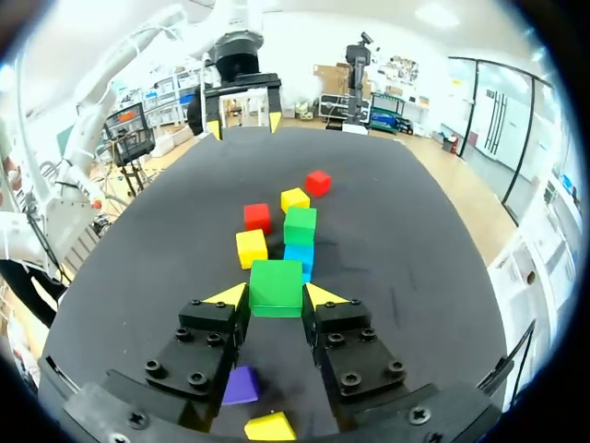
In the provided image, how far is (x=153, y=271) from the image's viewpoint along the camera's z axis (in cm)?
20.3

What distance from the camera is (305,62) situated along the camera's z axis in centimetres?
315.0

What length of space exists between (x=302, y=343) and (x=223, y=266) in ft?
0.409

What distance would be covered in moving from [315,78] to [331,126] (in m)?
1.572

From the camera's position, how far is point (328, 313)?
6.8cm

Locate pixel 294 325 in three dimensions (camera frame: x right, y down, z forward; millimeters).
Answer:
(11, 105, 165)

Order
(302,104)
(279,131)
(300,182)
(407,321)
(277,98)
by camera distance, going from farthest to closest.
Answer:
1. (302,104)
2. (279,131)
3. (300,182)
4. (277,98)
5. (407,321)

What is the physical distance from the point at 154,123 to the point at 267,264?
15.700 feet

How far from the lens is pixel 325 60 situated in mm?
3054

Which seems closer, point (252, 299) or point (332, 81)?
point (252, 299)

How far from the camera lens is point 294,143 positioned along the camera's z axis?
0.501 metres

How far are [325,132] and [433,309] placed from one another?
22.59 inches

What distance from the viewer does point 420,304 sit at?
16.6 cm

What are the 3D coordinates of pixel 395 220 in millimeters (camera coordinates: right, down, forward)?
(180, 8, 274)

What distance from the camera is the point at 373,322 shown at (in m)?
0.160

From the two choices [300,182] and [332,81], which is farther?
[332,81]

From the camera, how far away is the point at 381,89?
10.642 feet

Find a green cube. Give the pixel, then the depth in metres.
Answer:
(277, 287), 0.103 metres
